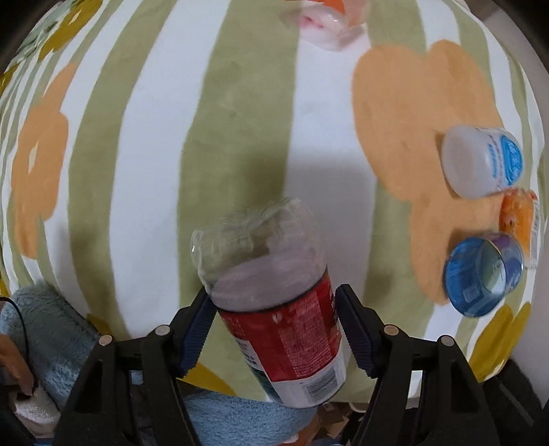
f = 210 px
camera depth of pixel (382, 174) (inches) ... 4.5
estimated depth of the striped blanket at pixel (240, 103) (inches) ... 4.2
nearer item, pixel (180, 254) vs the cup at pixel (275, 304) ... cup at pixel (275, 304)
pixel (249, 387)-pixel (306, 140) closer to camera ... pixel (306, 140)
